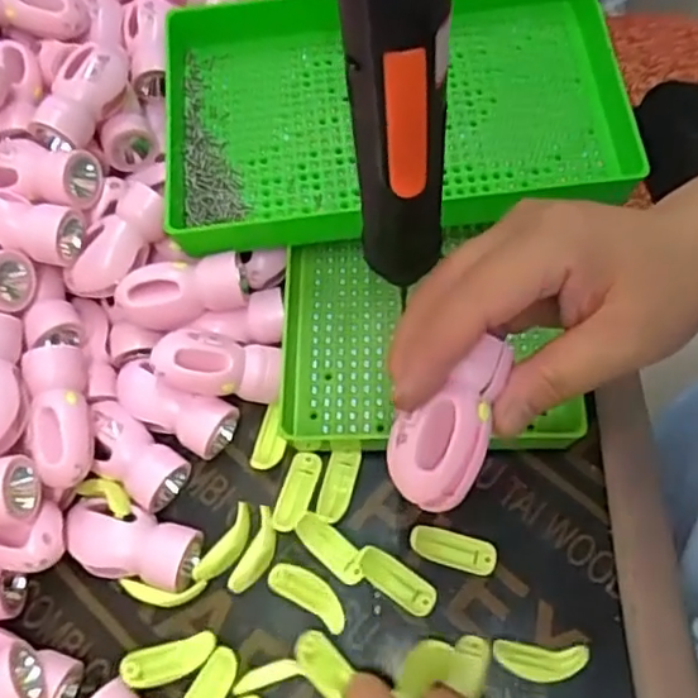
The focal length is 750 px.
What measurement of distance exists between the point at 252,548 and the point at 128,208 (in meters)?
0.19

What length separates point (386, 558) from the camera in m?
0.37

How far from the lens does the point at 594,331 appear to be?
0.893 feet

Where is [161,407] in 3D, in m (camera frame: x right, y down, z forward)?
(-0.096, 0.029, 0.390)

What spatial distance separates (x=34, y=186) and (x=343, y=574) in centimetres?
25.2

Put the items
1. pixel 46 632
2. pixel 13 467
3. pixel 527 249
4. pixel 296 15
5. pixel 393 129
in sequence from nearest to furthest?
pixel 393 129, pixel 527 249, pixel 13 467, pixel 46 632, pixel 296 15

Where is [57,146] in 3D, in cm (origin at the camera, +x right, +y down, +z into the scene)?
(-15.6, -11.0, 39.6)

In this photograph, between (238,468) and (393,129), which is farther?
(238,468)

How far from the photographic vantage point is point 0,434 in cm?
34.9

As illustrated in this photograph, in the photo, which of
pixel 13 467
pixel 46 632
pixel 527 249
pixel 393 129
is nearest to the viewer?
pixel 393 129

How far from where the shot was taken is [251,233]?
37.9 centimetres

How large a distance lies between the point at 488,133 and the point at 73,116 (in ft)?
0.73

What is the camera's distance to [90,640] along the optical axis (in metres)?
0.38

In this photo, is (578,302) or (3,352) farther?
(3,352)

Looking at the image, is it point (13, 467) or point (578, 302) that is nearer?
point (578, 302)

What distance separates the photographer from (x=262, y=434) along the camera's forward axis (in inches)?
15.32

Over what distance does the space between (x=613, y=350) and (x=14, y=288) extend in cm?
27.8

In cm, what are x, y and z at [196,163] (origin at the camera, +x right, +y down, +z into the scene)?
(-8.5, -10.5, 41.3)

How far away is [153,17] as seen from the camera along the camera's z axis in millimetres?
444

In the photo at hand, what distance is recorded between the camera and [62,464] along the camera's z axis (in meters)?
0.35

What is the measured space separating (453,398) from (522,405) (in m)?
0.03

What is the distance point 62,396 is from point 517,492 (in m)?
0.23

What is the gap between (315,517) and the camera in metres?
0.38
